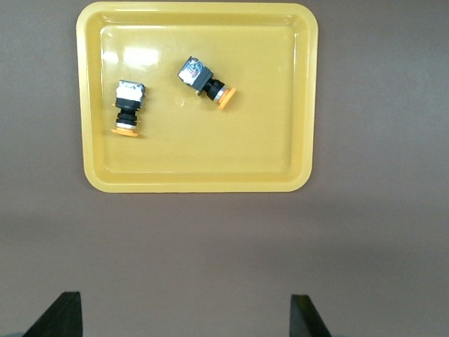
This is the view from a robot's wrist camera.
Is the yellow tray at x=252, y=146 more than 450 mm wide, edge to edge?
No
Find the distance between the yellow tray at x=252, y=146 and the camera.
I'd say 0.545 m.
